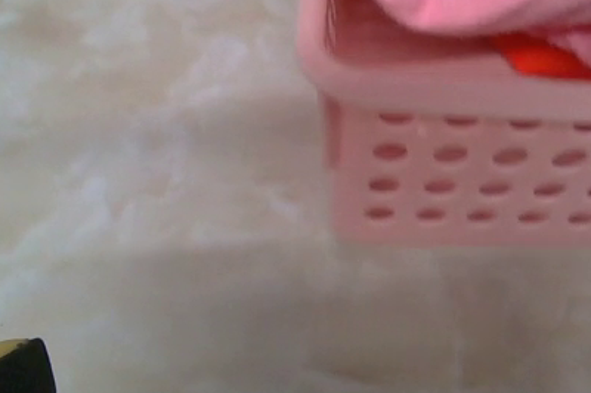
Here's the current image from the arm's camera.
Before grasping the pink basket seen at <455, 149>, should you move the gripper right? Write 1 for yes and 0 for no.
1
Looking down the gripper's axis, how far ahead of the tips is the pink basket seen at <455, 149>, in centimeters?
About 5.7 cm along the axis.
